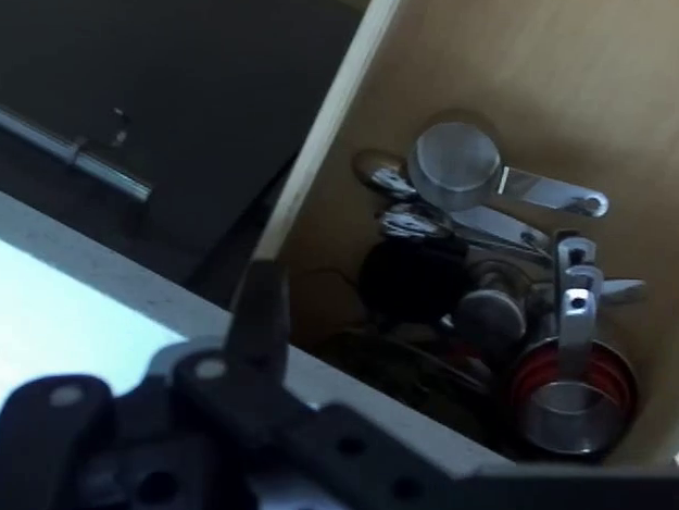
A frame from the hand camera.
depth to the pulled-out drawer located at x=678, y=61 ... 431 millimeters
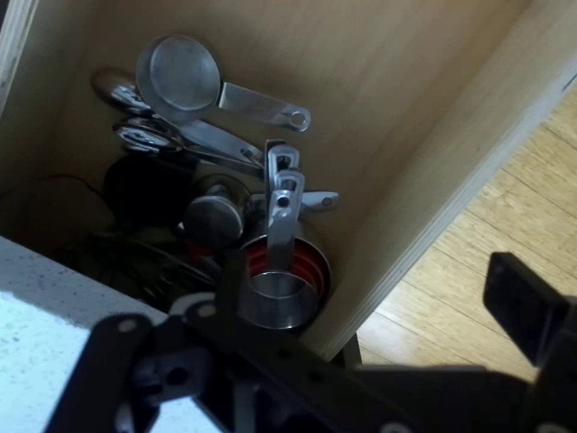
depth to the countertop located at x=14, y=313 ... 216 millimeters
